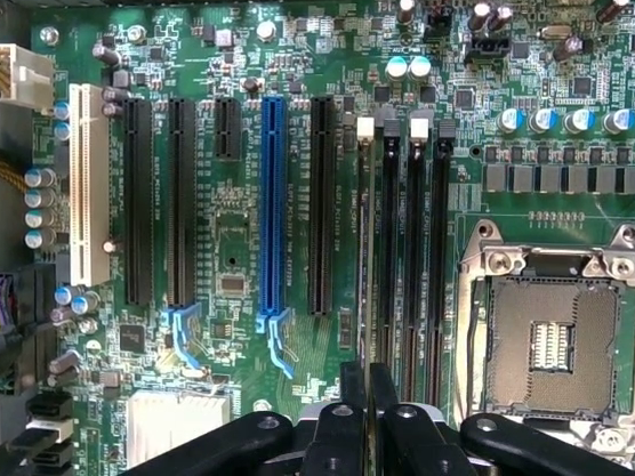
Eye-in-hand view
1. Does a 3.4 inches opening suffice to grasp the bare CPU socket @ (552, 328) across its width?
yes
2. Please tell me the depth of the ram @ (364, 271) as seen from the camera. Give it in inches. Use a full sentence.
The distance from the camera to the ram @ (364, 271) comes out to 7.5 inches.
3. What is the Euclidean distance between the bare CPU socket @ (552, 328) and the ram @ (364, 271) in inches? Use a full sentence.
distance from the bare CPU socket @ (552, 328) to the ram @ (364, 271) is roughly 3.2 inches
